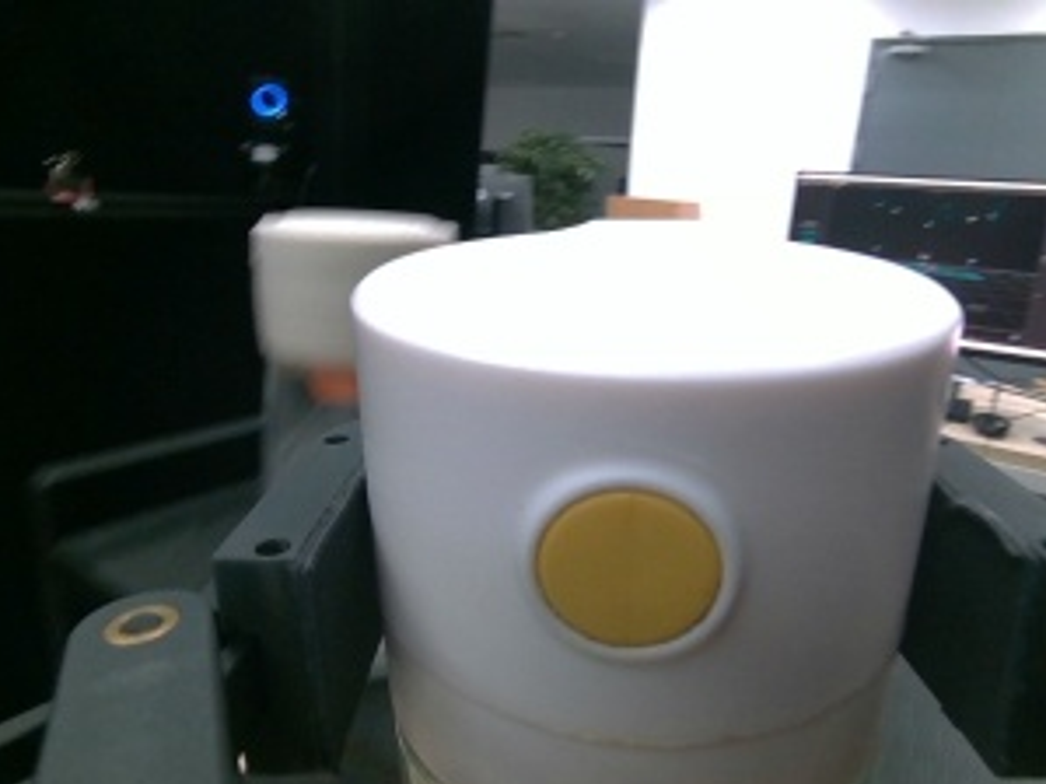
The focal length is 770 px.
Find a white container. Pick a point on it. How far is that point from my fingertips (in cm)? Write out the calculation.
Where the fingertips would meet: pixel (617, 463), depth ~ 11.2 cm
White container: pixel (655, 386), depth ~ 5.8 cm
Forward = object depth - fingertip depth = 5.8 - 11.2 = -5.4 cm
Right of the fingertips ~ -0.1 cm
Down from the fingertips ~ -0.9 cm
Straight-line distance = sqrt(forward**2 + right**2 + down**2) = sqrt((-5.4)**2 + (-0.1)**2 + (-0.9)**2) = 5.5 cm
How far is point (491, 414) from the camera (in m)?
0.063
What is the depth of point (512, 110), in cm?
431.7
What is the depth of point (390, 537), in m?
0.077
